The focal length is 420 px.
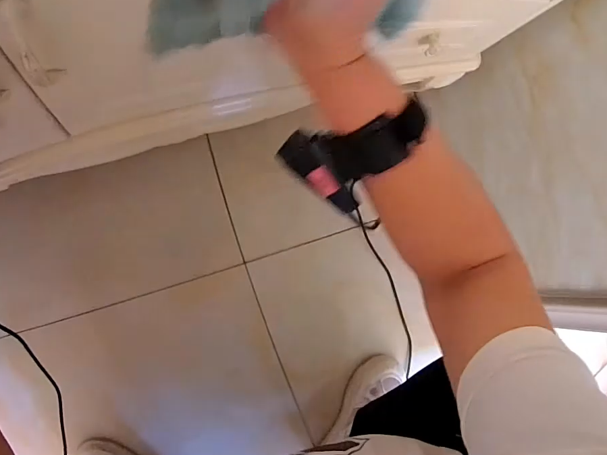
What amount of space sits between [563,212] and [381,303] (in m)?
0.355

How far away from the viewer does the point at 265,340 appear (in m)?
0.684

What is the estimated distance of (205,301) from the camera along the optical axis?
2.198 feet

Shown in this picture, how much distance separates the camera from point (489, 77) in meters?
0.603

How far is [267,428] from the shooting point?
25.25 inches

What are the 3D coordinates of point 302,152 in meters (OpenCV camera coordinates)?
(-0.001, -0.052, 0.284)

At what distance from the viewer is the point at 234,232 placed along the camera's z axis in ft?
2.251

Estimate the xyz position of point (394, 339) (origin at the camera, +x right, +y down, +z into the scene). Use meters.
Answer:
(0.162, 0.205, 0.723)

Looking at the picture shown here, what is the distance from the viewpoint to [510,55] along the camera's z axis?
1.798 ft

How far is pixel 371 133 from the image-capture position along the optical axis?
0.266 meters

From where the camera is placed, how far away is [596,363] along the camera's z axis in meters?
0.908

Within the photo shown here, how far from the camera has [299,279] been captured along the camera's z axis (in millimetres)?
709

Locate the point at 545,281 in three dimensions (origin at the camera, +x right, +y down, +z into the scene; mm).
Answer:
(408, 97, 613)
